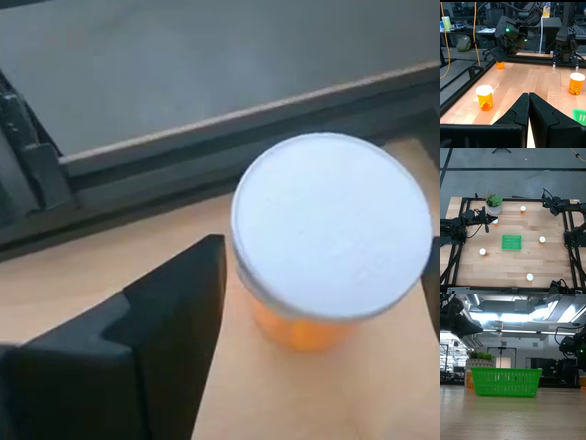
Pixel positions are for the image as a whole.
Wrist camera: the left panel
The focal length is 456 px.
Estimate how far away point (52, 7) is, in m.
1.396
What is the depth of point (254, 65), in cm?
134.2
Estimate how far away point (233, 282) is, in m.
0.161
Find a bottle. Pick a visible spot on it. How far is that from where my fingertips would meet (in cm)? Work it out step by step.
Where the fingertips would meet: at (327, 264), depth ≈ 10.9 cm
Bottle: at (328, 238), depth ≈ 9.4 cm
Forward = object depth − fingertip depth = 9.4 − 10.9 = -1.5 cm
Right of the fingertips ≈ -0.1 cm
Down from the fingertips ≈ -0.8 cm
Distance = √(forward² + right² + down²) = √((-1.5)² + (-0.1)² + (-0.8)²) = 1.7 cm
